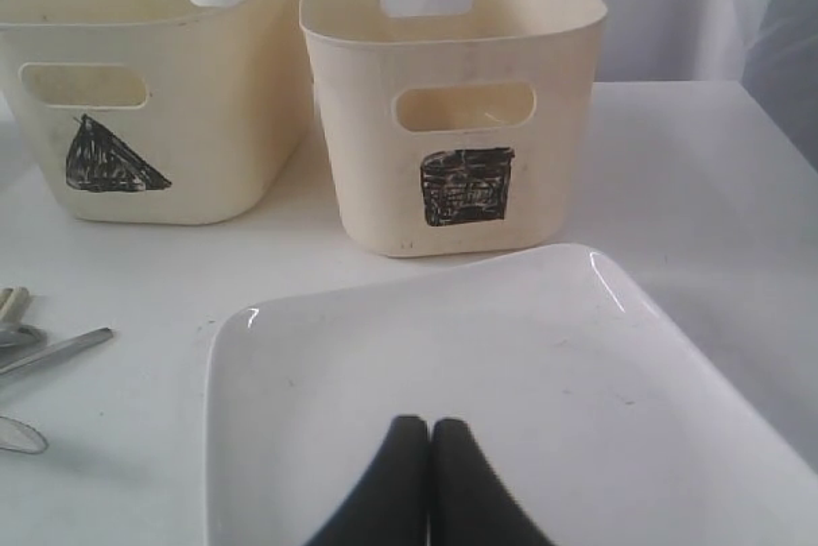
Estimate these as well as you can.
Q1. Teleop check — nudging the hand 15 centimetres forward, would it still be short of the plate at pixel (x=566, y=382)? Reply YES or NO.
A1. YES

Q2. In the direction the fingers point, how far is the triangle bin at pixel (x=229, y=136) ahead of the jaws, in cm?
A2. Close to 38 centimetres.

Q3. How much left-right adjustment before the fingers are lined up with the plate at pixel (x=566, y=382), in cm?
A3. Roughly 8 centimetres to the right for the plate at pixel (x=566, y=382).

Q4. Which way, and how far, should the hand shift sideways to be centered on the triangle bin at pixel (x=229, y=136), in cm?
A4. It comes to 14 centimetres to the left.

